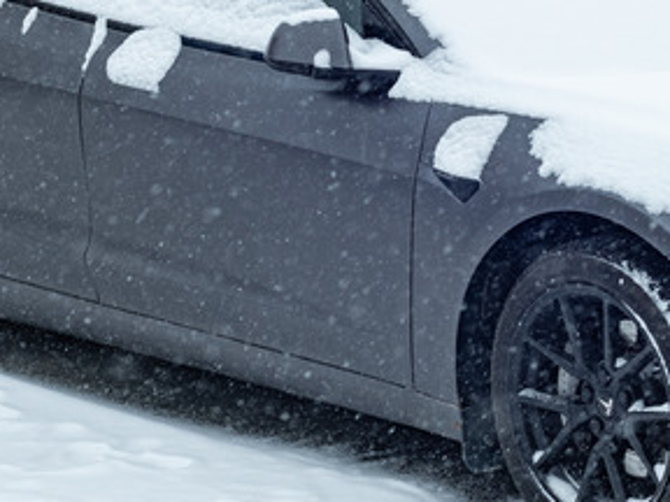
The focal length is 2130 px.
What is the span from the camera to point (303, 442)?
17.9ft

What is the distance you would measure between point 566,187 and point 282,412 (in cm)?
152

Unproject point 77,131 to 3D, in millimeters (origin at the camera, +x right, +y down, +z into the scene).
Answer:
(-655, -308, 5510)

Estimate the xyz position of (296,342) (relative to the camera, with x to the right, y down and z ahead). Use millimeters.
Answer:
(-89, 217, 5069)

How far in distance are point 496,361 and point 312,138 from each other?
2.36 ft

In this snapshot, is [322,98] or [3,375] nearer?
[322,98]

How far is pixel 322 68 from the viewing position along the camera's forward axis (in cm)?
491

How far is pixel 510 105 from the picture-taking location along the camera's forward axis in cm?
467

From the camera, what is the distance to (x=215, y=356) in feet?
17.3

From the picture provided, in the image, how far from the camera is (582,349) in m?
4.51

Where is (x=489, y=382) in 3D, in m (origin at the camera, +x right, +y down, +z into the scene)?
(0.35, 0.29, 4.77)

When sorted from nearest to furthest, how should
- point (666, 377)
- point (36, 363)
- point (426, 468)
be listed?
point (666, 377) < point (426, 468) < point (36, 363)

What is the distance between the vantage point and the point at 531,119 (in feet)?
15.2

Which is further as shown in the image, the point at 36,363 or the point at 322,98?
the point at 36,363

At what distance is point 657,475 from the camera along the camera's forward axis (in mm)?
4414

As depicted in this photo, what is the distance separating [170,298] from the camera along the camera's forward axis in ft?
17.5

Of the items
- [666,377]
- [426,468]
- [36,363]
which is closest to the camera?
[666,377]

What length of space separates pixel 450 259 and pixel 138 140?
1028 mm

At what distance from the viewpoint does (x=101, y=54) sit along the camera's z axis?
18.0 feet

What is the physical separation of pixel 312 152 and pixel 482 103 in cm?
47

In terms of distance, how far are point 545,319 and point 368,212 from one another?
20.8 inches

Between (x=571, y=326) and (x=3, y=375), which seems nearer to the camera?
(x=571, y=326)

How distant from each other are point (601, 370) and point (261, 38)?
1.27m
